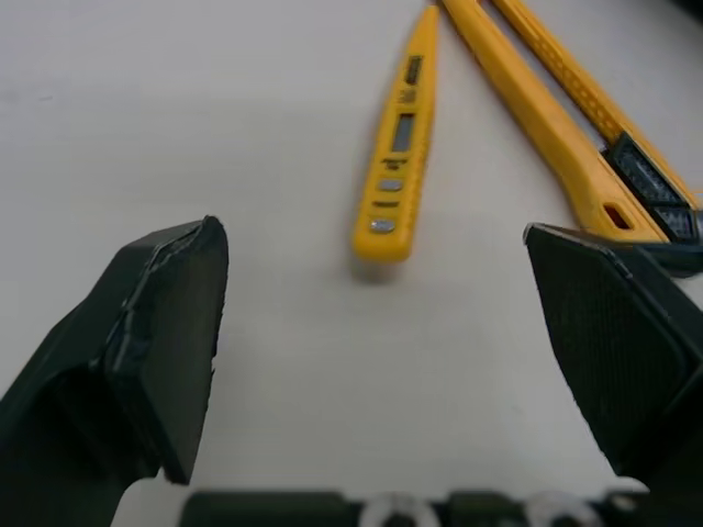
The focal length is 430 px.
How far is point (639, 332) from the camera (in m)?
0.061
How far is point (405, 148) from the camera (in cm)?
15.2
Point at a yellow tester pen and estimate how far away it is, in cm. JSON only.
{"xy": [385, 227], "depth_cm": 13.4}
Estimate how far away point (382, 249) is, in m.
0.130
